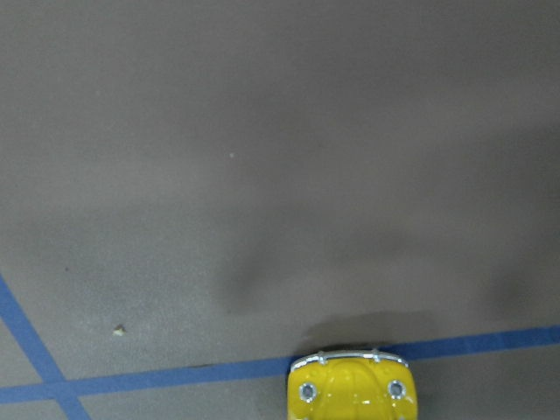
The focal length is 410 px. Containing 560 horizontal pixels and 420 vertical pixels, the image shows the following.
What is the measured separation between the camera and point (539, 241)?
13.7 cm

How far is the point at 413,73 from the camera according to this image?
0.369 ft

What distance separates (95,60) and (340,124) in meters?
0.071

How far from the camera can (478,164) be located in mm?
124

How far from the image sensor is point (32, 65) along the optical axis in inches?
4.42

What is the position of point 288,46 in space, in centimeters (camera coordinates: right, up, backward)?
(0.2, 4.4, -11.0)

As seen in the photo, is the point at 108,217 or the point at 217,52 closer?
the point at 217,52

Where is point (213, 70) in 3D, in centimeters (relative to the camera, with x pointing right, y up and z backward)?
(-1.8, 3.9, -11.2)

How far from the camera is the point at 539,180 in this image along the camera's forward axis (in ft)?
0.415

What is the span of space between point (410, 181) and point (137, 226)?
90 mm

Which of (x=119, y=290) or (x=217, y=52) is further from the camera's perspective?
(x=119, y=290)

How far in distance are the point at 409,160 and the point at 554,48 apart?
0.047 m

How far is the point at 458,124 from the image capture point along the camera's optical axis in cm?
11.9

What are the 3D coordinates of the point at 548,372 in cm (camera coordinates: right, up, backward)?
(11.0, -6.6, -16.5)

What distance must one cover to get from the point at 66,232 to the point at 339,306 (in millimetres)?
99

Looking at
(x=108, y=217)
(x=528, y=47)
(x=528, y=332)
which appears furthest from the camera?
(x=528, y=332)

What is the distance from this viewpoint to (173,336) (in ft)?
0.519

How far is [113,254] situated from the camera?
0.462ft

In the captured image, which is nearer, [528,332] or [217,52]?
[217,52]

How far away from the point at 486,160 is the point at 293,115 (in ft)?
0.198

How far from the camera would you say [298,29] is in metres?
0.107

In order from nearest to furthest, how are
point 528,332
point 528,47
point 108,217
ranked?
point 528,47
point 108,217
point 528,332

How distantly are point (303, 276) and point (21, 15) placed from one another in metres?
0.113
